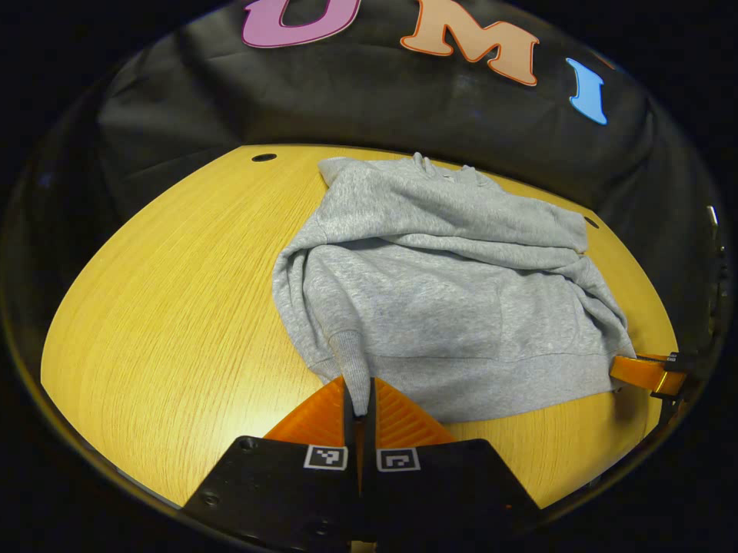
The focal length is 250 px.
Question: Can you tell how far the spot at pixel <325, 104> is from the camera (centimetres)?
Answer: 41.6 cm

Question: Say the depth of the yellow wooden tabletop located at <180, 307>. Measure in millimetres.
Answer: 170 mm

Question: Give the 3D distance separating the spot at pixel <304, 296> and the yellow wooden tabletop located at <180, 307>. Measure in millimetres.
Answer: 119 mm

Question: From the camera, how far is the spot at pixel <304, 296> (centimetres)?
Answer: 18.2 cm

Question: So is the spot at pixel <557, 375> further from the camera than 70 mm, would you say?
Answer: Yes

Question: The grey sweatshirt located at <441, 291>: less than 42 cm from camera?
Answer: Yes

